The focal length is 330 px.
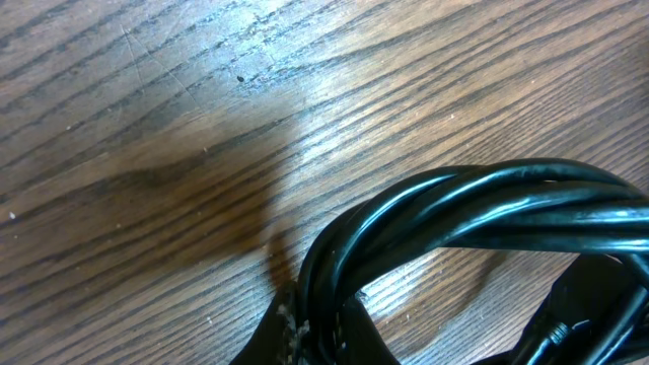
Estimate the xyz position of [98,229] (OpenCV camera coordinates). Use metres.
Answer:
(-0.068, 0.014, 0.099)

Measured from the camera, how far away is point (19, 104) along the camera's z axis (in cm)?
8.8

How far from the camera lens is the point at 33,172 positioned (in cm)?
9.1

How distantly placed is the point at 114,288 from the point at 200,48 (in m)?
0.079

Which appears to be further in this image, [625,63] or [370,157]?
[625,63]

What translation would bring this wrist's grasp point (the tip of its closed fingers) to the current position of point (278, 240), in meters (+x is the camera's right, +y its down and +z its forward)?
(-0.015, -0.014, 0.020)

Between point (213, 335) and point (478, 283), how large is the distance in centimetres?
11.1

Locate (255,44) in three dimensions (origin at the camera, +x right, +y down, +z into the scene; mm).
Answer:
(-22, -43, 102)

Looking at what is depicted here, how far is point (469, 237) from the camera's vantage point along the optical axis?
7.5 cm

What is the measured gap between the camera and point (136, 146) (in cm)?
9.8

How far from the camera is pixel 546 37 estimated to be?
13.3 cm

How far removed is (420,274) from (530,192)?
74mm

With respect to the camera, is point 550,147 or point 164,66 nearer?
point 164,66

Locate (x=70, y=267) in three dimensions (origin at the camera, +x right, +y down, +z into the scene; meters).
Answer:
(-0.077, 0.025, 0.098)

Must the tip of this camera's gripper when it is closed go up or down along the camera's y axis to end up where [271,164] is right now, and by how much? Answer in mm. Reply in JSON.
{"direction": "up", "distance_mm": 40}

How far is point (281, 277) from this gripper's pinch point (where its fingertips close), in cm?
2.7

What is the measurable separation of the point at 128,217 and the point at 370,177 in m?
0.081

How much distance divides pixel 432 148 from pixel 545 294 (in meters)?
0.099

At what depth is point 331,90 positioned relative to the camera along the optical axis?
0.367 ft

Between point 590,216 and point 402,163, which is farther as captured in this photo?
point 402,163

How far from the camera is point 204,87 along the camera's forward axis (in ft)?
0.329

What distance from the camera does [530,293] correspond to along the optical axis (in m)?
0.155

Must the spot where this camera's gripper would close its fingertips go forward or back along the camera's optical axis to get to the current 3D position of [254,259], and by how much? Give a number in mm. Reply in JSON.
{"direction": "forward", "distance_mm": 19}

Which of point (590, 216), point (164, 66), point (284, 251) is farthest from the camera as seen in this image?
point (284, 251)

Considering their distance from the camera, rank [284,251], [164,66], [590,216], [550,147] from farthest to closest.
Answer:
1. [550,147]
2. [284,251]
3. [164,66]
4. [590,216]

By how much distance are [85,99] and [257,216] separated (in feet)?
0.196

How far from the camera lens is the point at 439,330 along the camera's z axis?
143 millimetres
